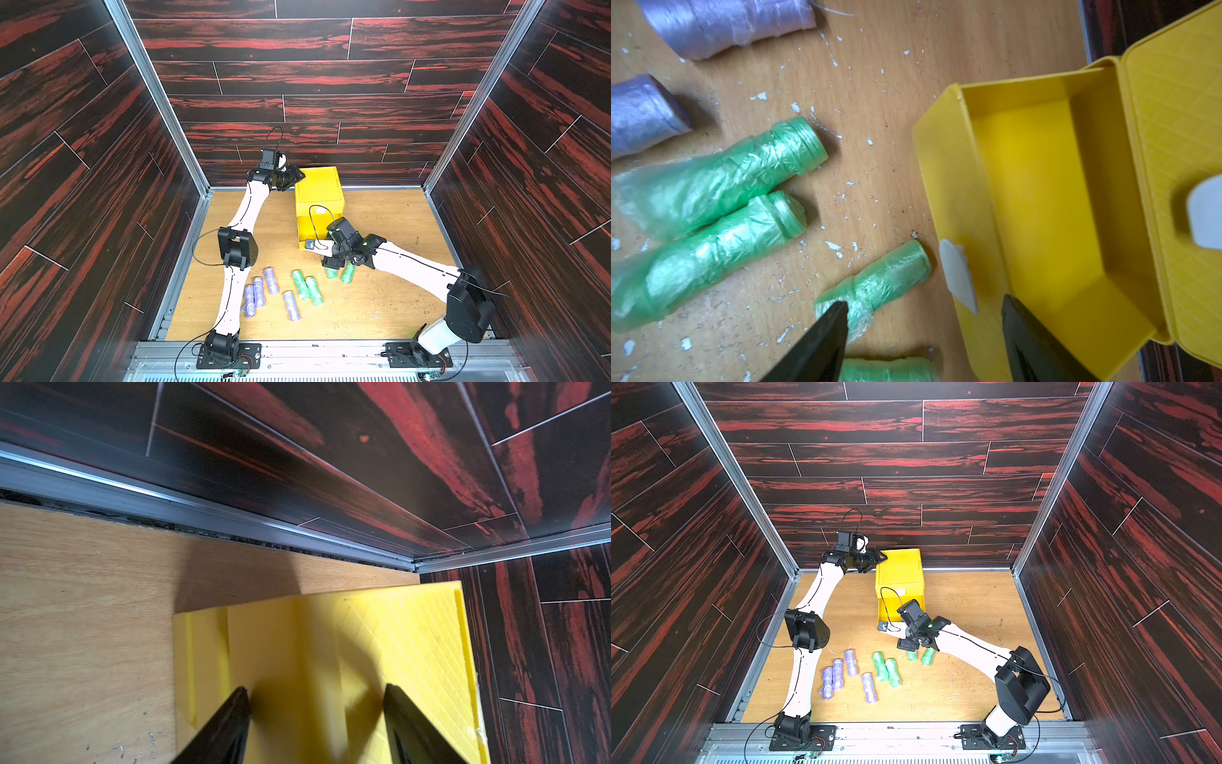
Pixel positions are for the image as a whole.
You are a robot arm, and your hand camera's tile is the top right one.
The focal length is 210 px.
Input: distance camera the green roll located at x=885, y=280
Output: 185 millimeters
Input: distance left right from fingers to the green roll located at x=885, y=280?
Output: Left 31 millimeters
